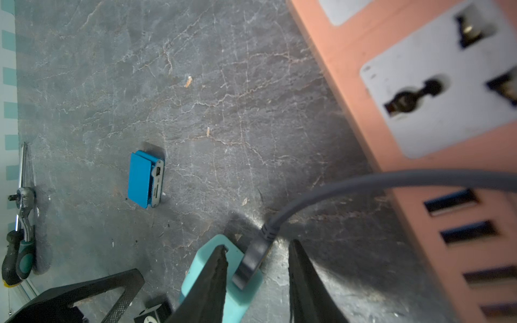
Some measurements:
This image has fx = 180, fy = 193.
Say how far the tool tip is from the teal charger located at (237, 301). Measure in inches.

The fingertips are 1.0 inches from the teal charger located at (237, 301).

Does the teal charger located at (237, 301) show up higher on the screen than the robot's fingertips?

No.

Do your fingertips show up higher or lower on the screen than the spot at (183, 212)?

The fingertips are lower in the picture.

